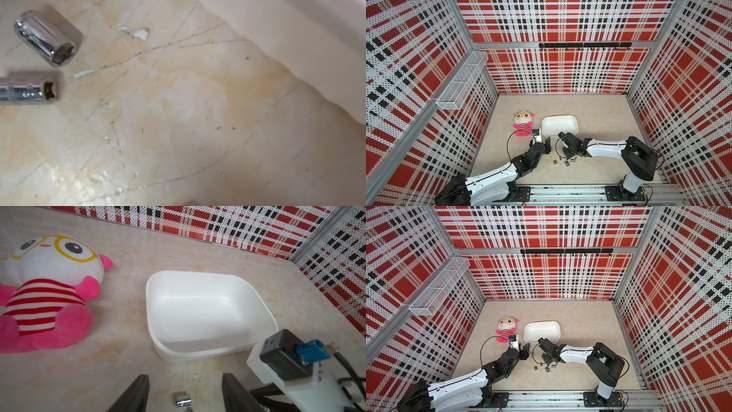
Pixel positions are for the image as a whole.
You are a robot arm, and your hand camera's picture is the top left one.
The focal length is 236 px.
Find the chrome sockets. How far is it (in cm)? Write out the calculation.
Position in the image: (45, 36)
Opposite edges: (34, 49), (55, 25)
Size in pixels = √((55 − 34)² + (49 − 25)²) = 32 px
Real size ≈ 1.3 cm
Distance = focal length × real size ÷ size in pixels = 236 × 1.3 ÷ 32 = 9.6 cm
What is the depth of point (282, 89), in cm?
11.3
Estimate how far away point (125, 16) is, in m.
0.11
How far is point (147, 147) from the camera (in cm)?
11.2
